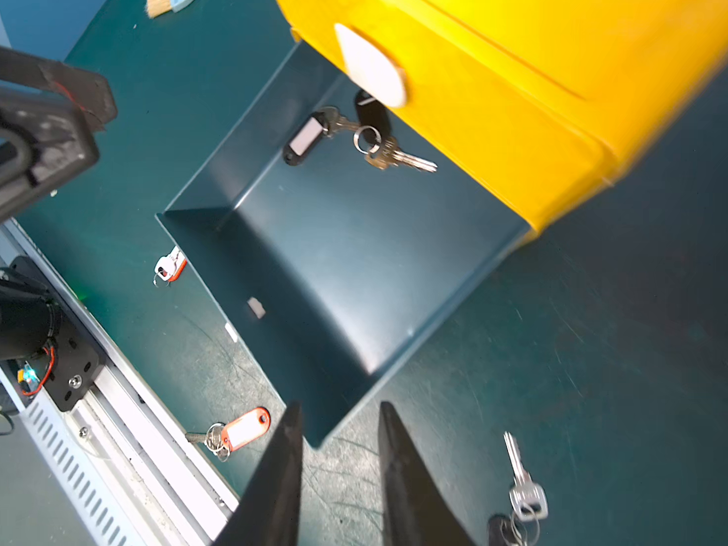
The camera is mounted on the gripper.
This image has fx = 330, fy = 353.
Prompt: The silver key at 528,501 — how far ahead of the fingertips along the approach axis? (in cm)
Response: Roughly 8.3 cm

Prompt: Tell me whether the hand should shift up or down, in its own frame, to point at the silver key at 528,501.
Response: Down

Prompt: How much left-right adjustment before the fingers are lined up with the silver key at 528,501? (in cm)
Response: Right 14.9 cm

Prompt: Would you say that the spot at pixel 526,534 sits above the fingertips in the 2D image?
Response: No

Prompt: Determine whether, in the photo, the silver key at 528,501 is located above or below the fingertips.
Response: Below

